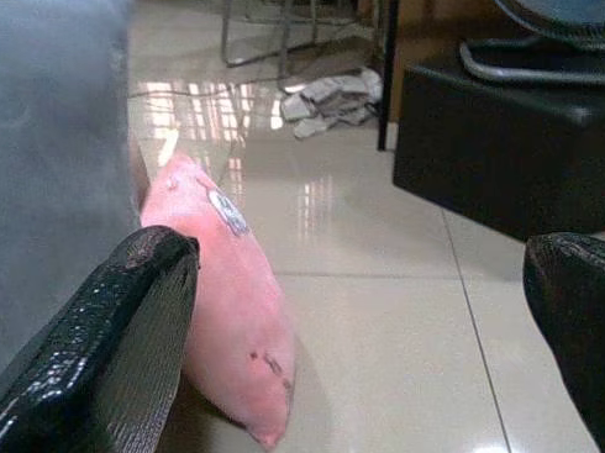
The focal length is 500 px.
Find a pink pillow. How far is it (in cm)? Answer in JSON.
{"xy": [227, 291], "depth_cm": 59.2}
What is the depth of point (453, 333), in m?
0.86
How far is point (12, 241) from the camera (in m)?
0.26
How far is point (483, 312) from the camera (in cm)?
89.3
